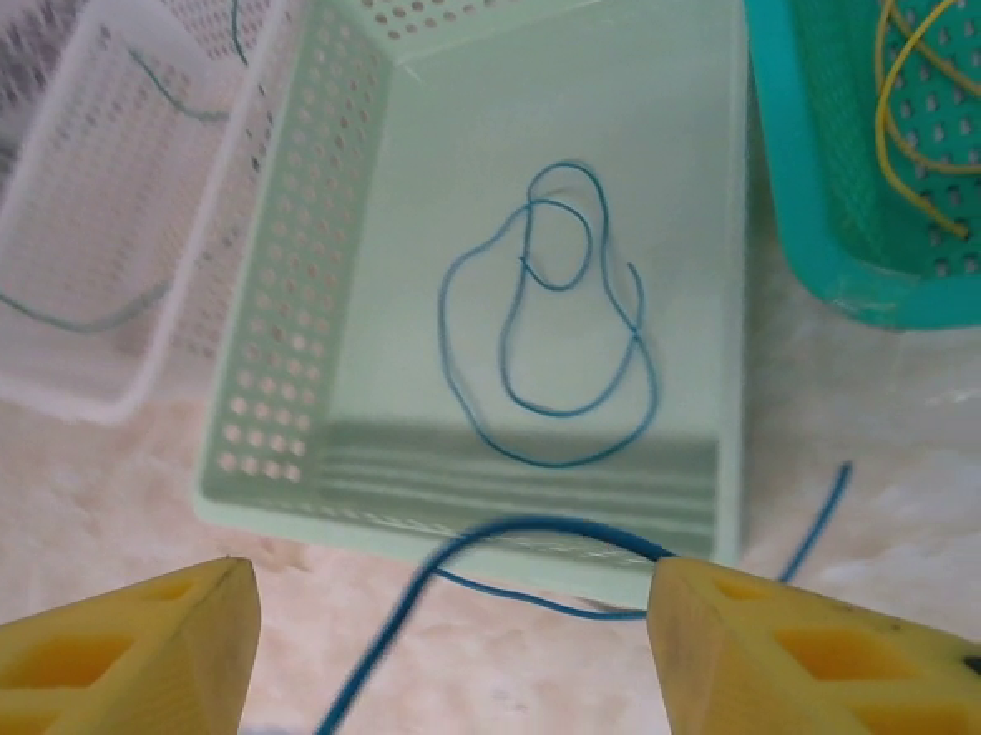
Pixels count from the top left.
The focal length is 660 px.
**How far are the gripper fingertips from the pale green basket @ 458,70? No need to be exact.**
The gap between the jaw tips and the pale green basket @ 458,70 is about 40 centimetres.

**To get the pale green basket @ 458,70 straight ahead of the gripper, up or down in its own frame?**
In the end effector's frame, pointing straight at the pale green basket @ 458,70 requires the gripper to move up.

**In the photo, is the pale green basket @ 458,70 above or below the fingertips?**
In the photo, the pale green basket @ 458,70 is above the fingertips.

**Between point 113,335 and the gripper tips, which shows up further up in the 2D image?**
In the 2D image, point 113,335 appears further up.

